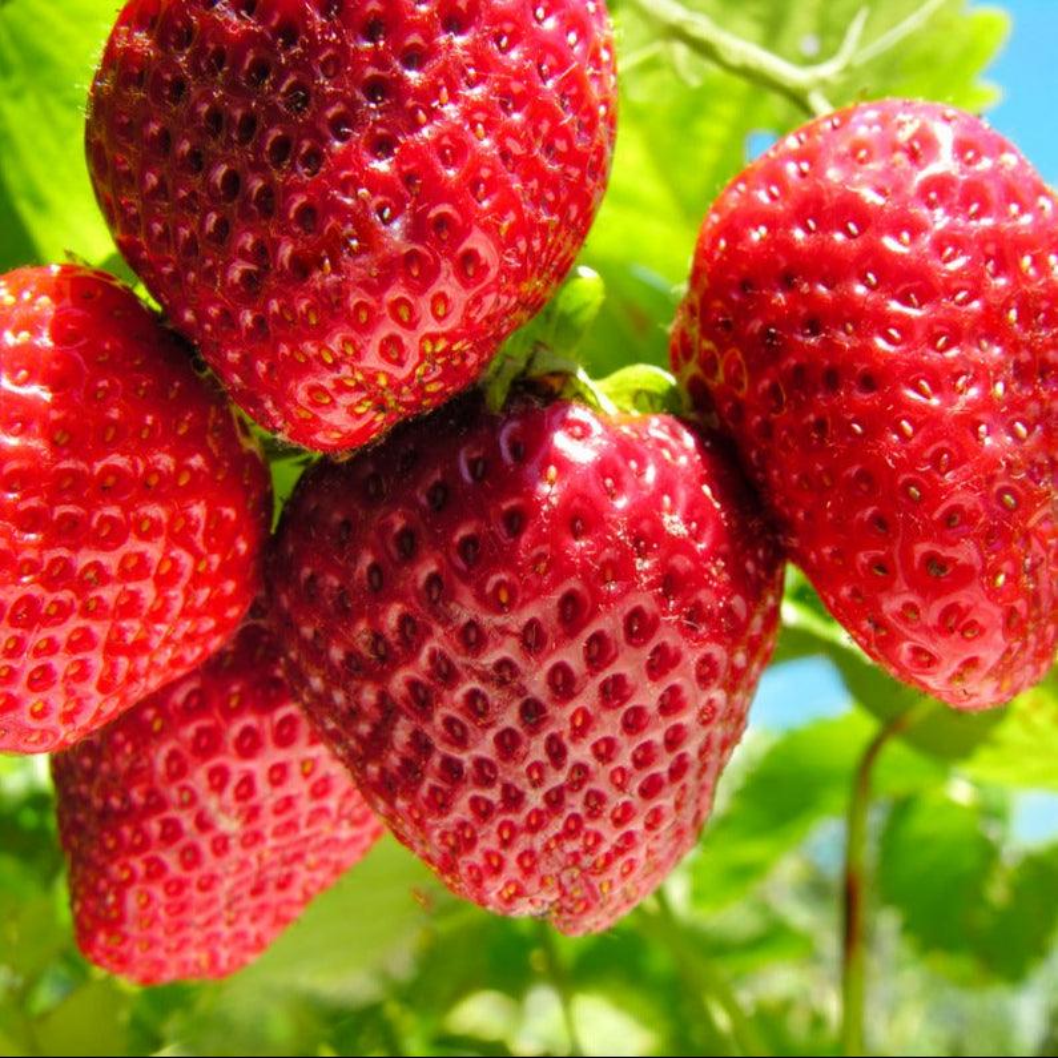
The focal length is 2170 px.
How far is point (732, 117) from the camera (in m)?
0.21
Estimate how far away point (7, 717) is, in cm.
15.8
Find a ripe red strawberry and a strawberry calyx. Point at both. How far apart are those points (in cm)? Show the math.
Ripe red strawberry: pixel (530, 646), depth ≈ 15.6 cm
Strawberry calyx: pixel (566, 367), depth ≈ 16.4 cm
Difference in the image plane ≈ 2.1 cm
Depth difference = 16.4 - 15.6 = 0.8 cm
Distance = sqrt(difference in the image plane^2 + depth difference^2) = sqrt(2.1^2 + 0.8^2) = 2.2 cm
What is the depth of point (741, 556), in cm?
16.2
